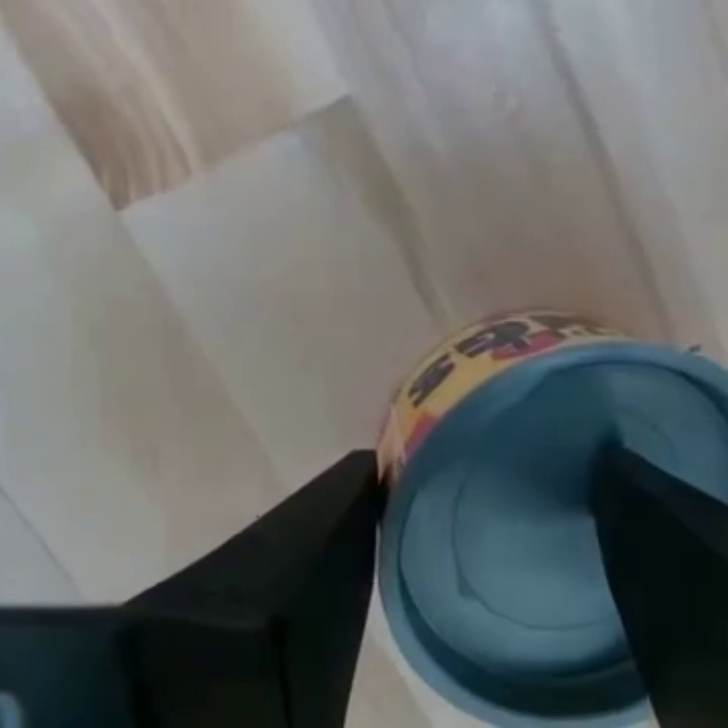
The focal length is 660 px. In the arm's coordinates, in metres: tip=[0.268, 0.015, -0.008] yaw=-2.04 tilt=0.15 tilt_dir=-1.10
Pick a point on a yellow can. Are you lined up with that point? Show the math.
Yellow can: at (585, 530)
Spot straight below the gripper: (491, 482)
Offset right in the picture: about 0.014 m
Offset up in the picture: about -0.005 m
Picture right, in the arm's axes = (cos(yaw), sin(yaw)) = (cos(-2.04), sin(-2.04)) = (-0.452, -0.892)
Picture up, in the arm's axes = (-sin(yaw), cos(yaw)) = (0.892, -0.452)
Move = offset right * picture right + offset up * picture up = 0.014 * (-0.452, -0.892) + (-0.005) * (0.892, -0.452) = (-0.011, -0.010) m
Goal = tip + move = (0.268, 0.015) + (-0.011, -0.010) = (0.257, 0.005) m
Length of the move = sqrt((-0.011)^2 + (-0.010)^2) = 0.015 m
Lined up (within 0.02 m)? 0.015 < 0.02, so yes
